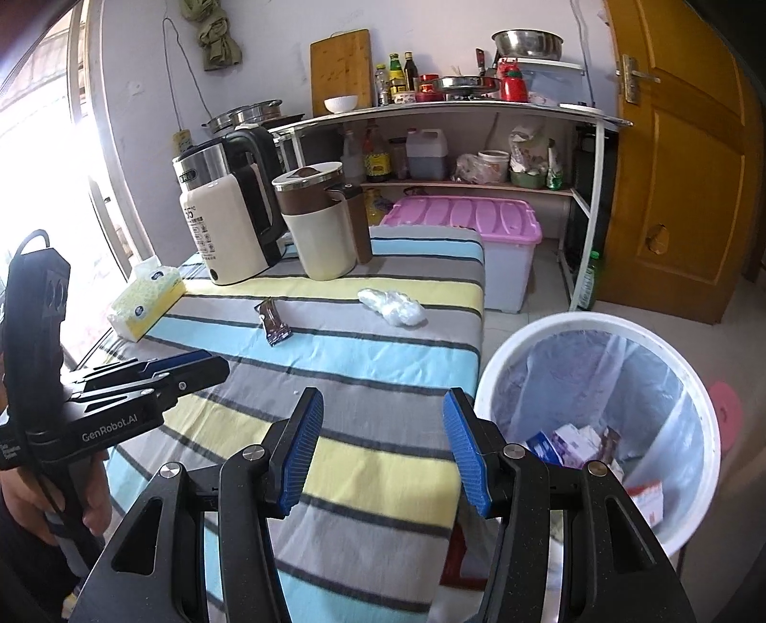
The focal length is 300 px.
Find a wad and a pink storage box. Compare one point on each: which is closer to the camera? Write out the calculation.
Wad: pixel (392, 306), depth ≈ 27.4 cm
Pink storage box: pixel (474, 220), depth ≈ 90.1 cm
Comparison: 27.4 < 90.1
Closer: wad
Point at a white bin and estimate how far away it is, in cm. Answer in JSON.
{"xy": [493, 378], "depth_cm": 21.2}
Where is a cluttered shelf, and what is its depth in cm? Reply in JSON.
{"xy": [478, 110], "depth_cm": 70.3}
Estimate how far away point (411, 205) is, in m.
1.07
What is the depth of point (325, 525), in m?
0.15
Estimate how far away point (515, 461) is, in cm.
7.1
